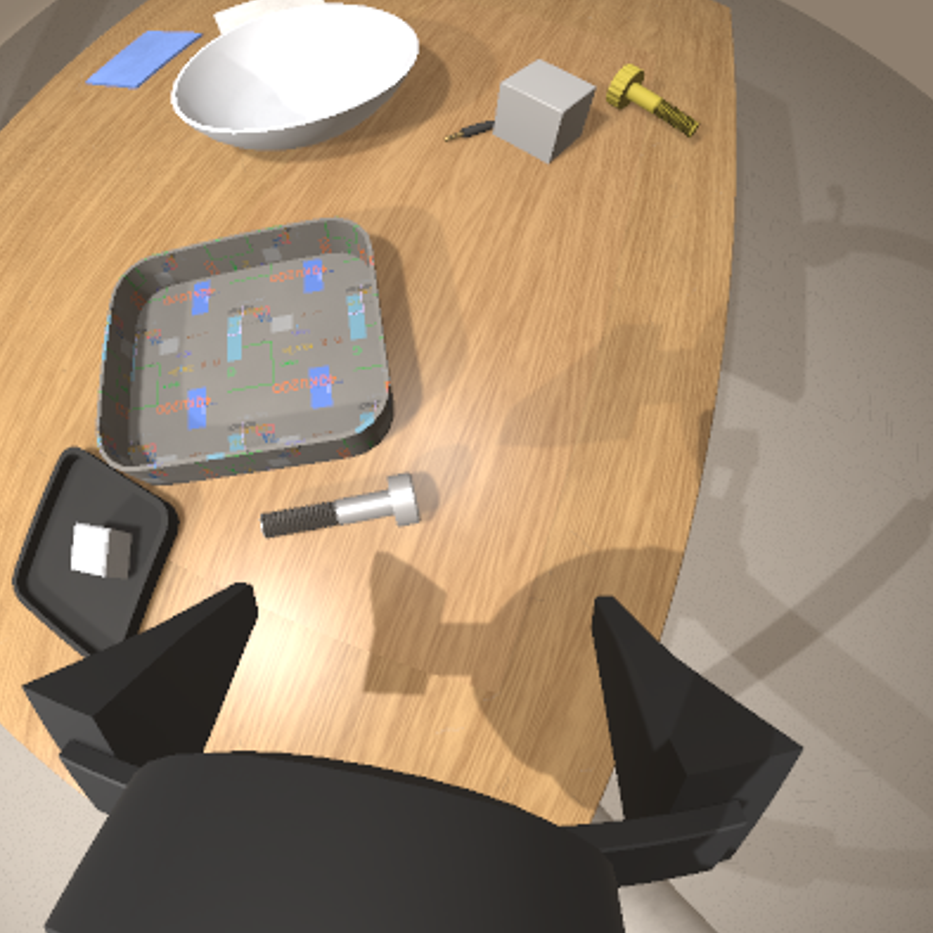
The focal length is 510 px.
With respect to the gripper, is the tray located at (79, 595) located on the left or on the right? Confirmed: left.
Q: how far are the fingertips from the block located at (543, 110)? Round it. Something like 28 centimeters.
With a tolerance of 5.1 centimeters, is the gripper pointed at the bolt located at (346, 510)? (yes/no) yes
Horizontal and vertical move so the jaws point at the bolt located at (633, 91)? Round it. That's 13 centimeters to the right and 24 centimeters up.
Distance the end effector must still advance to draw even with the tray located at (79, 595)? Round it. Looks like 4 centimeters.
Estimate how far the block located at (100, 550) sits to the left or right of the gripper tips. Round it. Looks like 15 centimeters to the left.
How big is the gap between the gripper tips and the plug located at (472, 131)? Round it. About 30 centimeters from the plug located at (472, 131).
